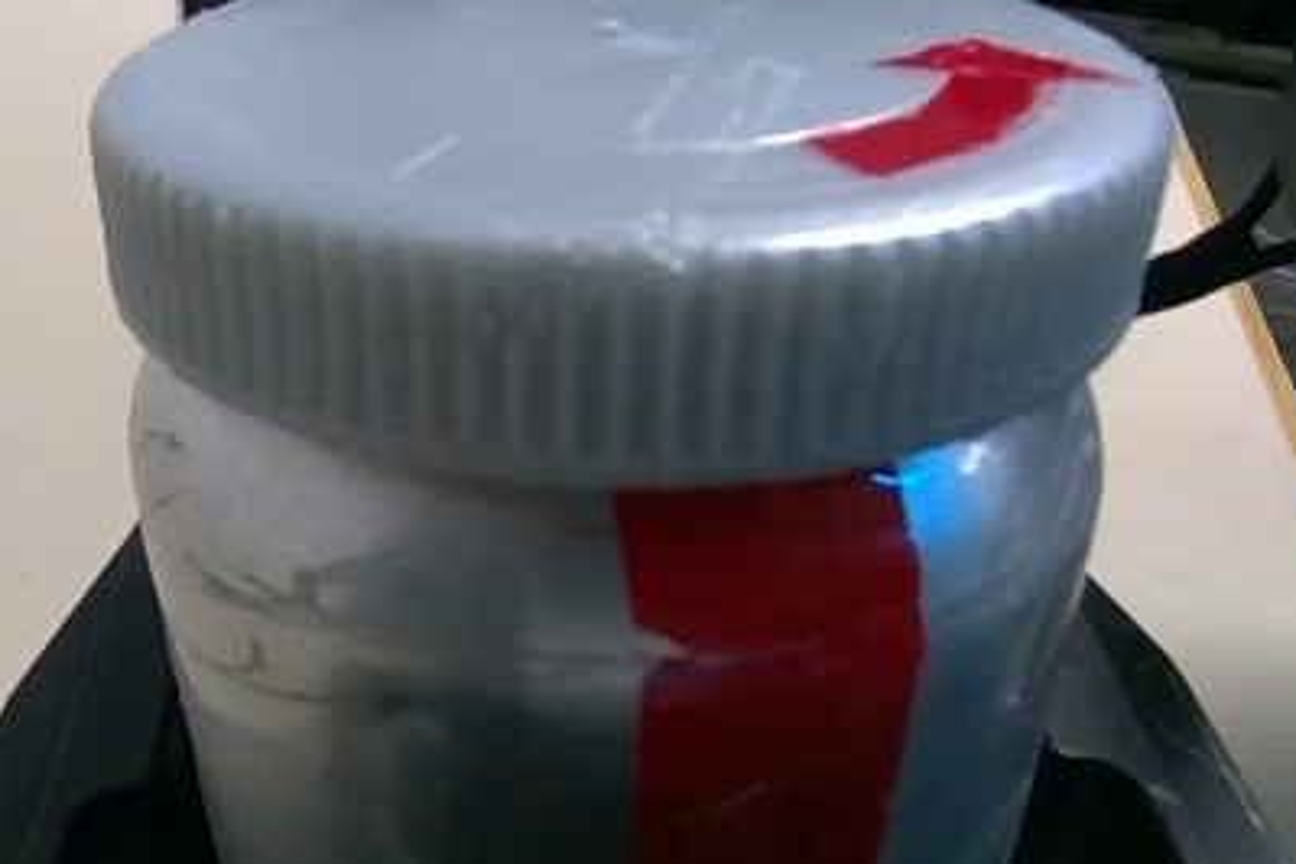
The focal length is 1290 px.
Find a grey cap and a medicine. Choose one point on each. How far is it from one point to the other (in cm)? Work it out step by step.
Grey cap: pixel (586, 219), depth ~ 5.4 cm
Medicine: pixel (625, 319), depth ~ 5.3 cm
Difference in the image plane ~ 0.5 cm
Depth difference = 5.4 - 5.3 = 0.1 cm
Distance = sqrt(difference in the image plane**2 + depth difference**2) = sqrt(0.5**2 + 0.1**2) = 0.5 cm
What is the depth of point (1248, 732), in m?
0.25
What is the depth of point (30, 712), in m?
0.09
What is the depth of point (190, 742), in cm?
8.4
